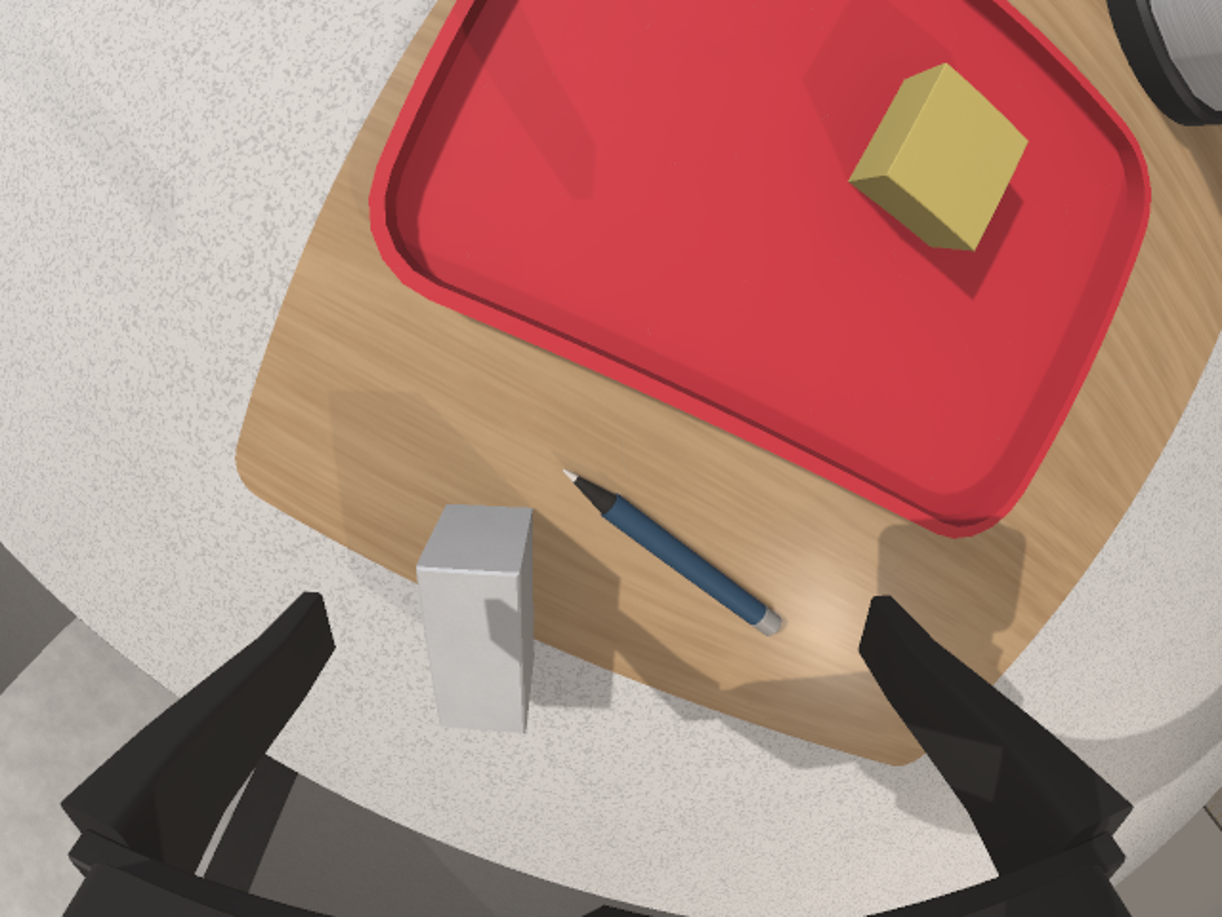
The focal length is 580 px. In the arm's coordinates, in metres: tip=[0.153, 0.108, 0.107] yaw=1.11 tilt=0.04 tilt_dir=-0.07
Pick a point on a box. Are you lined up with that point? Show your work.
Box: pixel (480, 616)
Where the gripper would land: (593, 470)
Gap right in the image ≈ -0.031 m
Gap up in the image ≈ -0.027 m
Image right, in the arm's axes = (cos(yaw), sin(yaw)) = (cos(1.11), sin(1.11)) = (0.445, 0.896)
Image up, in the arm's axes = (-sin(yaw), cos(yaw)) = (-0.896, 0.445)
Move = gap right × image right + gap up × image up = -0.031 × (0.445, 0.896) + (-0.027) × (-0.896, 0.445) = (0.010, -0.040) m
Goal = tip + move = (0.153, 0.108) + (0.010, -0.040) = (0.163, 0.068) m
Distance to move = √(0.010² + (-0.040)²) = 0.041 m
Lined up (within 0.02 m)? 0.041 ≥ 0.02, so no
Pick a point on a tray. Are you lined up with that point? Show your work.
Tray: pixel (758, 235)
Where the gripper would land: (593, 470)
Gap right in the image ≈ 0.047 m
Gap up in the image ≈ 0.075 m
Image right, in the arm's axes = (cos(yaw), sin(yaw)) = (cos(1.11), sin(1.11)) = (0.445, 0.896)
Image up, in the arm's axes = (-sin(yaw), cos(yaw)) = (-0.896, 0.445)
Move = gap right × image right + gap up × image up = 0.047 × (0.445, 0.896) + 0.075 × (-0.896, 0.445) = (-0.046, 0.075) m
Goal = tip + move = (0.153, 0.108) + (-0.046, 0.075) = (0.107, 0.183) m
Distance to move = √((-0.046)² + 0.075²) = 0.088 m
Lined up (within 0.02 m)? 0.088 ≥ 0.02, so no
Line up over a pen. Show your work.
Pen: pixel (678, 554)
Where the gripper would land: (593, 470)
Gap right in the image ≈ 0.027 m
Gap up in the image ≈ -0.026 m
Image right, in the arm's axes = (cos(yaw), sin(yaw)) = (cos(1.11), sin(1.11)) = (0.445, 0.896)
Image up, in the arm's axes = (-sin(yaw), cos(yaw)) = (-0.896, 0.445)
Move = gap right × image right + gap up × image up = 0.027 × (0.445, 0.896) + (-0.026) × (-0.896, 0.445) = (0.035, 0.013) m
Goal = tip + move = (0.153, 0.108) + (0.035, 0.013) = (0.188, 0.121) m
Distance to move = √(0.035² + 0.013²) = 0.037 m
Already lined up (within 0.02 m)? 0.037 ≥ 0.02, so no
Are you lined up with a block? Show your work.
Block: pixel (940, 159)
Where the gripper would land: (593, 470)
Gap right in the image ≈ 0.092 m
Gap up in the image ≈ 0.101 m
Image right, in the arm's axes = (cos(yaw), sin(yaw)) = (cos(1.11), sin(1.11)) = (0.445, 0.896)
Image up, in the arm's axes = (-sin(yaw), cos(yaw)) = (-0.896, 0.445)
Move = gap right × image right + gap up × image up = 0.092 × (0.445, 0.896) + 0.101 × (-0.896, 0.445) = (-0.050, 0.127) m
Goal = tip + move = (0.153, 0.108) + (-0.050, 0.127) = (0.103, 0.235) m
Distance to move = √((-0.050)² + 0.127²) = 0.136 m
Lined up (within 0.02 m)? 0.136 ≥ 0.02, so no
